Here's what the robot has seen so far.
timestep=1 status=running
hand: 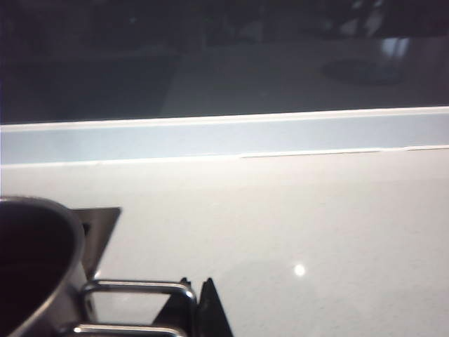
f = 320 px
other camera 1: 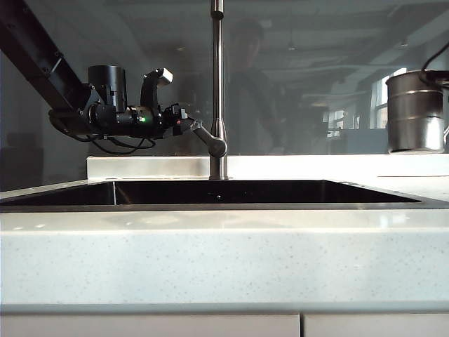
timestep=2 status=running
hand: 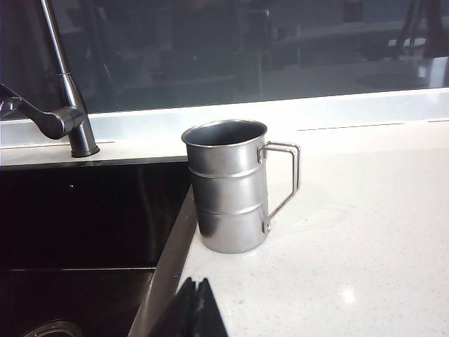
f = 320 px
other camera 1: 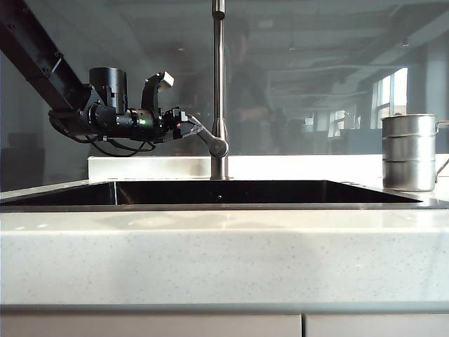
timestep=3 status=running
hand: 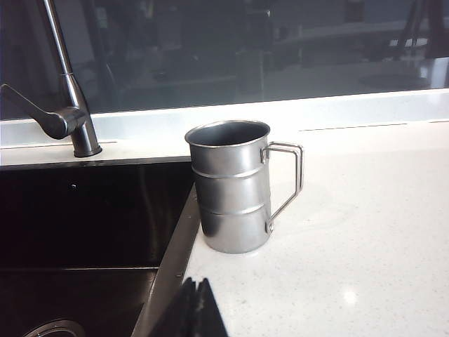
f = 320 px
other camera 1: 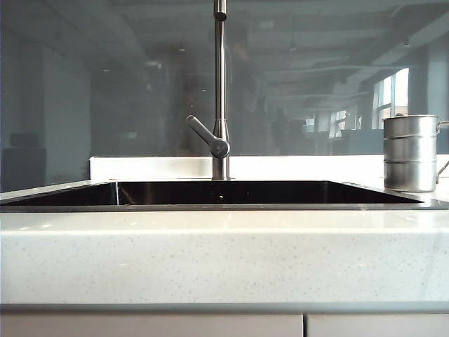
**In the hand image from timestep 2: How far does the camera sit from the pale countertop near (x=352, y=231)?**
About 307 millimeters

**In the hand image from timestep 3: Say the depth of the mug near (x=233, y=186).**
About 262 millimeters

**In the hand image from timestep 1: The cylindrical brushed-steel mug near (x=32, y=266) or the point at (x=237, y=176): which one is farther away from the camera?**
The point at (x=237, y=176)

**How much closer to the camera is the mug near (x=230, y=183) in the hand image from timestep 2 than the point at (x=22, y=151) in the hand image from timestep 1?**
174 millimeters

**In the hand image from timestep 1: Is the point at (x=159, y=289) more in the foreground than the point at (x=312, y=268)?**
Yep

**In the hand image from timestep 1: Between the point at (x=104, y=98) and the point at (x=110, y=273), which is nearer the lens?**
The point at (x=110, y=273)

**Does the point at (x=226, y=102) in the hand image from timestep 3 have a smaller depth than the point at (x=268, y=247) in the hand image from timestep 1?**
Nope

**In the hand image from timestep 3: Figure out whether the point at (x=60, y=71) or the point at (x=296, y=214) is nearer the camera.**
The point at (x=296, y=214)

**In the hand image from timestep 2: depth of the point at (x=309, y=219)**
About 330 millimeters

